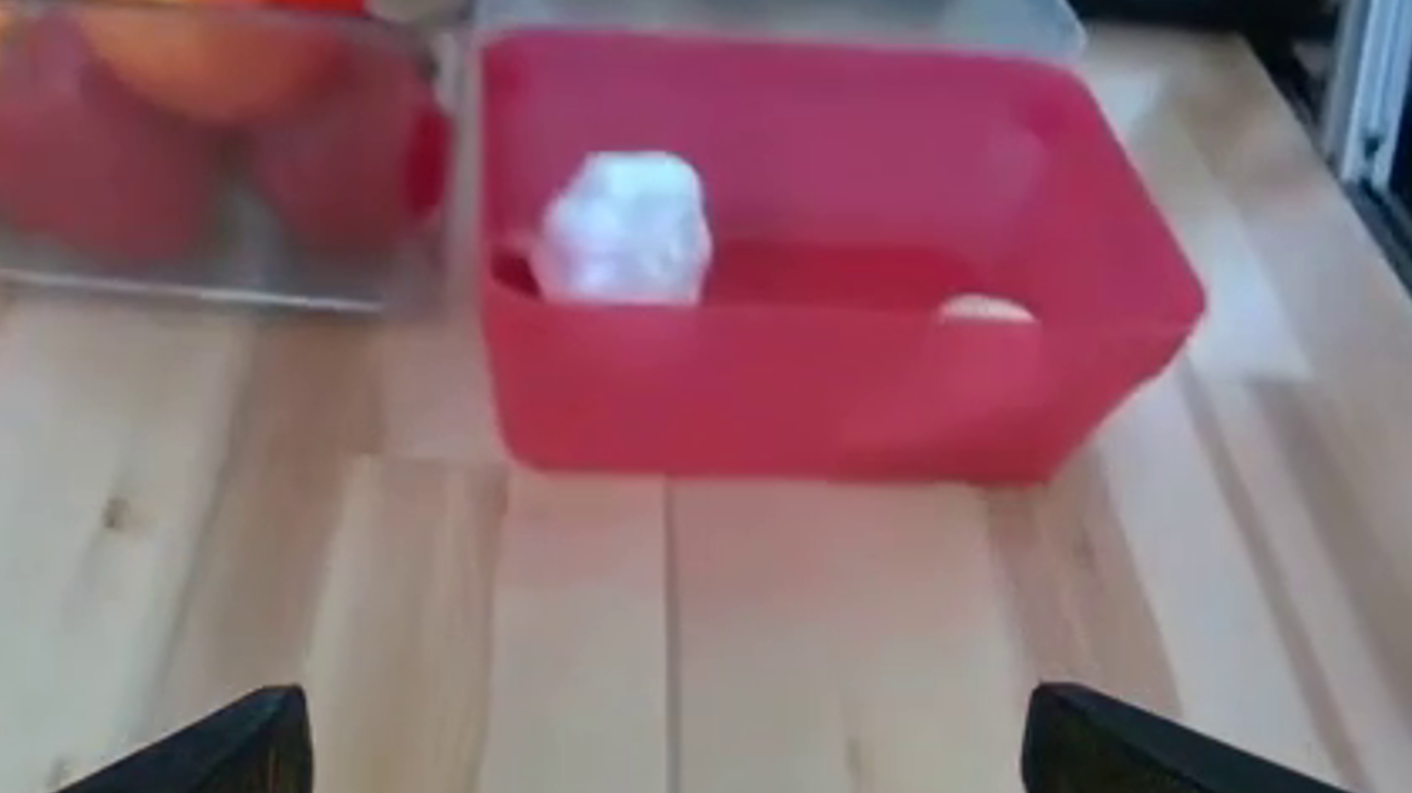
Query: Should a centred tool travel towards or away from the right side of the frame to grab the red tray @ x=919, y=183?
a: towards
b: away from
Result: a
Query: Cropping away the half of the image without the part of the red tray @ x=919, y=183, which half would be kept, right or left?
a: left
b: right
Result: b
